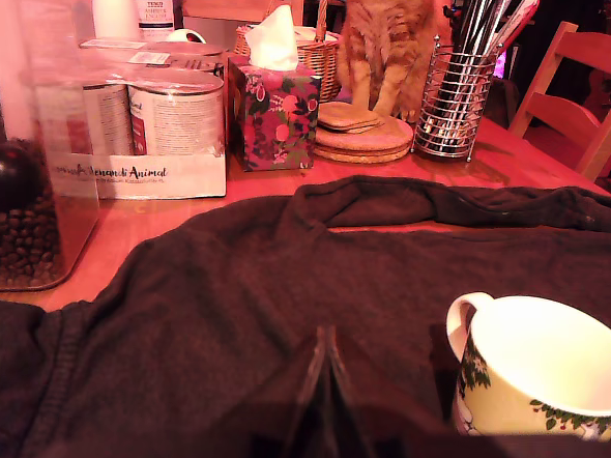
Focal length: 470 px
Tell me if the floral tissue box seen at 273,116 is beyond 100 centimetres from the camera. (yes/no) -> no
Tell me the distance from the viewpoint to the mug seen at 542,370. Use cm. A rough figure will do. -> Approximately 28 centimetres.
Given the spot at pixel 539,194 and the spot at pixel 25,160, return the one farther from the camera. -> That's the spot at pixel 539,194.
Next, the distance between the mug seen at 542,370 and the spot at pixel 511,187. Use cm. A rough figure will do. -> Close to 34 centimetres.
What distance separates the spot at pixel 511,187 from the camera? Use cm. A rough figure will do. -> 57 centimetres, roughly.
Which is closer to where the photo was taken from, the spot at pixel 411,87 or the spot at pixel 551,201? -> the spot at pixel 551,201
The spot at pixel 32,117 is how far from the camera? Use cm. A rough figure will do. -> It's about 32 centimetres away.
